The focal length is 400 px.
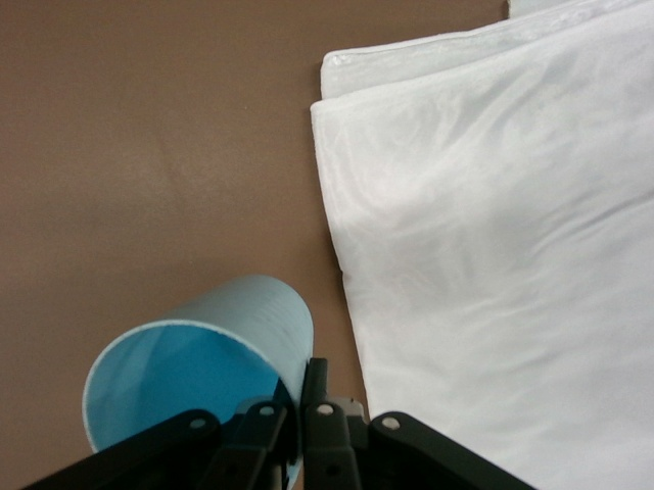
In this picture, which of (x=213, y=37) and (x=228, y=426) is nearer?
(x=228, y=426)

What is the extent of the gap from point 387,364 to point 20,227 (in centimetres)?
29.9

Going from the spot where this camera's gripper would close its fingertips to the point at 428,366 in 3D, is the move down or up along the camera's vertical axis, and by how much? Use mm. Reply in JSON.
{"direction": "down", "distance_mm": 26}

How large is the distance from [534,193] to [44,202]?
351 mm

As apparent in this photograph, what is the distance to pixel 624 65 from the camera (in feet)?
0.770

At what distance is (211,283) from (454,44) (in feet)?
0.768

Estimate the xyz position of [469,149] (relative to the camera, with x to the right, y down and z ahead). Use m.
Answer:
(0.090, -0.065, 0.255)

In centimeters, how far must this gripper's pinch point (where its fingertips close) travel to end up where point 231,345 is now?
7.6

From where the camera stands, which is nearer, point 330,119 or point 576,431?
point 330,119

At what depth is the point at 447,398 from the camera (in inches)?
11.86

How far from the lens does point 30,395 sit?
1.118 feet

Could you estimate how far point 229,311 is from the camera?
142mm

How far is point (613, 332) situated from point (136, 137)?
36.4 centimetres

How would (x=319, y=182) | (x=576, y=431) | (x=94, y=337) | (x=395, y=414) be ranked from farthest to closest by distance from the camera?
(x=94, y=337) > (x=576, y=431) > (x=319, y=182) > (x=395, y=414)

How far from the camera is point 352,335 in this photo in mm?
303

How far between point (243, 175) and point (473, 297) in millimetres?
184

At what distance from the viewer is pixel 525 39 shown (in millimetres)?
239

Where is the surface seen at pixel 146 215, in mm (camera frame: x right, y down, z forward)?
(-136, -25, 291)

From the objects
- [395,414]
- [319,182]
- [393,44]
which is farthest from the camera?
[319,182]

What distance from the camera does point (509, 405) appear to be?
0.979 feet

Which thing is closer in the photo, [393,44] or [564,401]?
[393,44]

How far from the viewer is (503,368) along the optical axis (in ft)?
0.957

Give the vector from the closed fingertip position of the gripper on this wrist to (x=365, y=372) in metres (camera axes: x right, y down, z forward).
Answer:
(0.037, 0.031, 0.135)

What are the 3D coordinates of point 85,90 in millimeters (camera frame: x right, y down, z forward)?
(-170, -110, 272)

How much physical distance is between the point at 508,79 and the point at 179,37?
21.3 cm

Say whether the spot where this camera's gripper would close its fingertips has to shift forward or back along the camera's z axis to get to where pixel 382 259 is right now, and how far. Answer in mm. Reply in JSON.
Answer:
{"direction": "forward", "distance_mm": 112}

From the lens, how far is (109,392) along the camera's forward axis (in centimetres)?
14.7
